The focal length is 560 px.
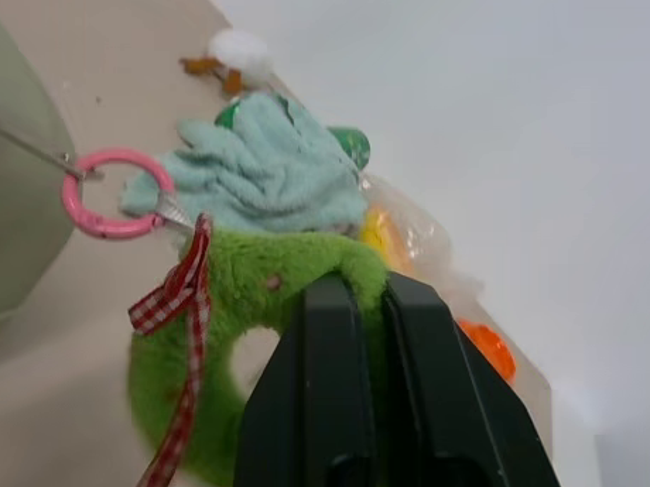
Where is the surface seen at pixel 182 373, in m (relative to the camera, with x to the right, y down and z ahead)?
(-0.027, 0.025, 0.105)

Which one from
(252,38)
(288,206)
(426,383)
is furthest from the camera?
(252,38)

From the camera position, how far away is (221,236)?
0.105m

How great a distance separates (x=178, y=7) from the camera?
618mm

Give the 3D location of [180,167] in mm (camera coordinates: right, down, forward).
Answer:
(-106, -56, 403)

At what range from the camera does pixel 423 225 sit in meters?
0.506

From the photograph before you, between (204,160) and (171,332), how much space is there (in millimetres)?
334

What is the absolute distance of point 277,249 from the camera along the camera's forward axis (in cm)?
9.9

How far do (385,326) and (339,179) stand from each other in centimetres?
38.7

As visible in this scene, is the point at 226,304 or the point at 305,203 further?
the point at 305,203

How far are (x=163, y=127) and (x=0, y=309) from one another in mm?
269

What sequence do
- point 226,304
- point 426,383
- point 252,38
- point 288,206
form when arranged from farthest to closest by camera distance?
1. point 252,38
2. point 288,206
3. point 226,304
4. point 426,383

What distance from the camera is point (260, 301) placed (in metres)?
0.100

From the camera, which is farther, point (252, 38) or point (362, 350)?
point (252, 38)

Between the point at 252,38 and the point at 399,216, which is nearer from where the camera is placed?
the point at 399,216

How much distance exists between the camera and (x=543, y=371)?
0.729 m

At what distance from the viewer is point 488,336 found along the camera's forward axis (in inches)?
21.21

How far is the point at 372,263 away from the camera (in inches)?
3.75

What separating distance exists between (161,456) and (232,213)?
33.0 cm

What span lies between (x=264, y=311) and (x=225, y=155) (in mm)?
339

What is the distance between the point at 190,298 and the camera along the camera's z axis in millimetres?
102

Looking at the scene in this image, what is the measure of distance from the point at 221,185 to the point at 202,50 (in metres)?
0.230

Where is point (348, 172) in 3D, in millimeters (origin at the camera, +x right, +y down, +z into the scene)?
(20, -61, 478)
